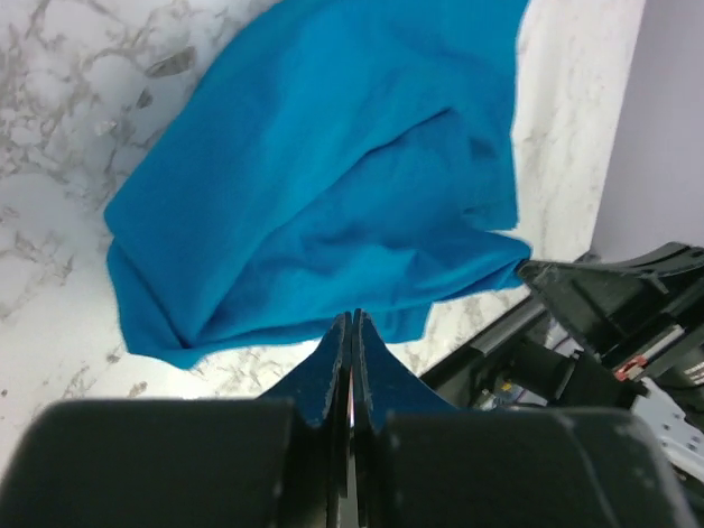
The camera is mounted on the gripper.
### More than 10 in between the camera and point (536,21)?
Yes.

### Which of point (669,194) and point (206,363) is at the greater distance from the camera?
Point (669,194).

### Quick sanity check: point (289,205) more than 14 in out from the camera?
No.

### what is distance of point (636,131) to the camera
About 26.4 in.

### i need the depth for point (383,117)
About 10.2 in.

